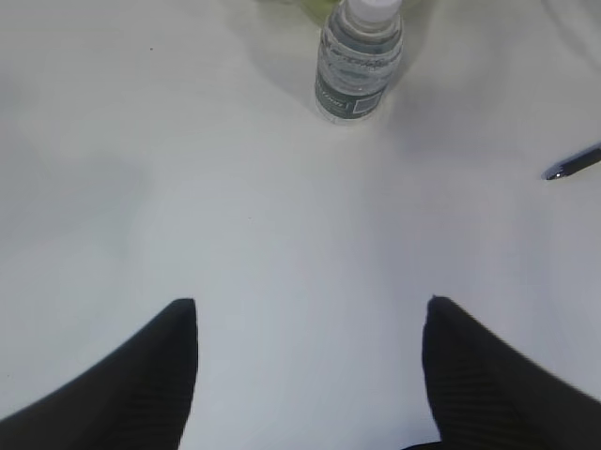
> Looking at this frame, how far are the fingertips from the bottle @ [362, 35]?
22.2 cm
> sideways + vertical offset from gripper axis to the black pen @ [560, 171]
right by 22.7 cm / down by 4.4 cm
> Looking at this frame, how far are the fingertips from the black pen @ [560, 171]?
38.1 cm
